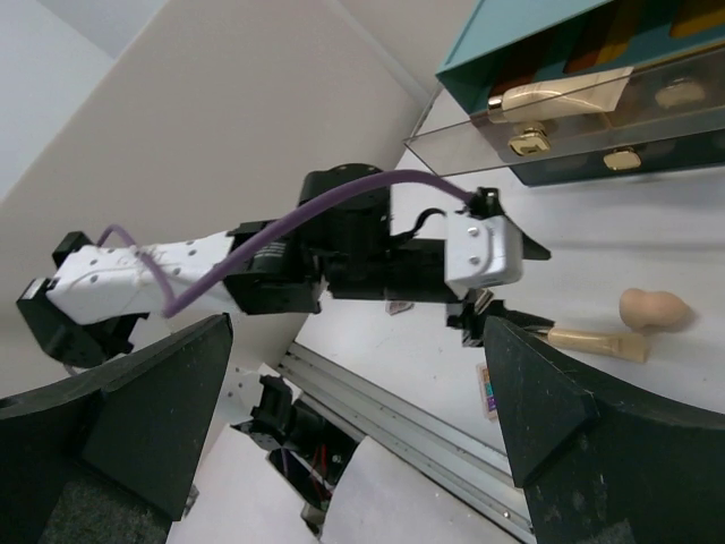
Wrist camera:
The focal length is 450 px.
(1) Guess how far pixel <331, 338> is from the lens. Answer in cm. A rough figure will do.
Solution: 84cm.
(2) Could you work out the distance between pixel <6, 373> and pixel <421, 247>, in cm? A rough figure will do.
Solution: 73cm.
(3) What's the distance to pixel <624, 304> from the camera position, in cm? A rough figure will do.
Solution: 44cm.
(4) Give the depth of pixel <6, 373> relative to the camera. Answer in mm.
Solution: 696mm.
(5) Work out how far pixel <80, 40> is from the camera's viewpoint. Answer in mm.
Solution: 1860mm.
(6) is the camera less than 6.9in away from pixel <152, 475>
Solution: Yes.
